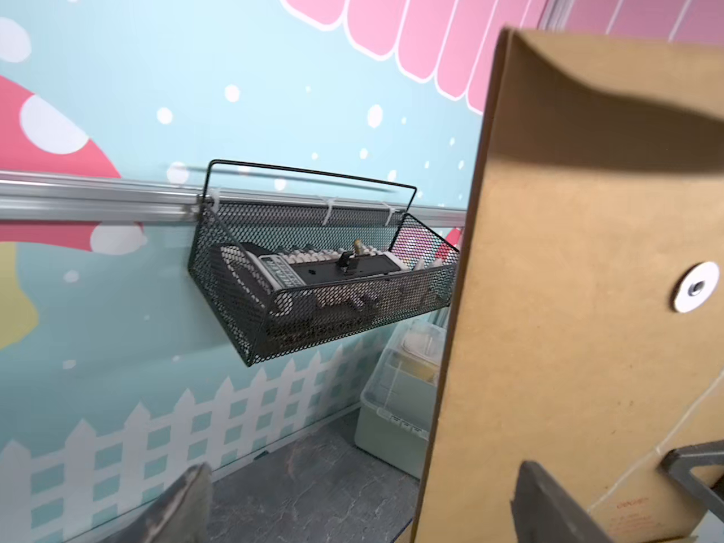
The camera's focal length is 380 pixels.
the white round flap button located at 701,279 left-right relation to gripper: right
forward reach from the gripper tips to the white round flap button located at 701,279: 3.8 inches
